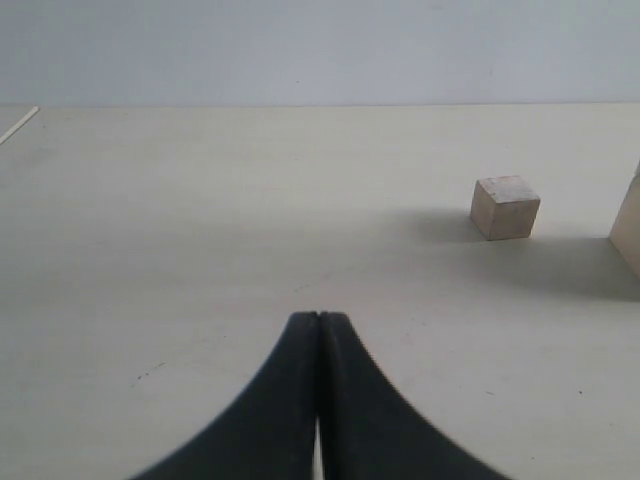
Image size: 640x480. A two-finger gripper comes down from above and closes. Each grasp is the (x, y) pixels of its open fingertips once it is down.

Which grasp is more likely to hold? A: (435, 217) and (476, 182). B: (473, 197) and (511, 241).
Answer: B

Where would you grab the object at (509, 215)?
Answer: [[456, 225], [542, 209]]

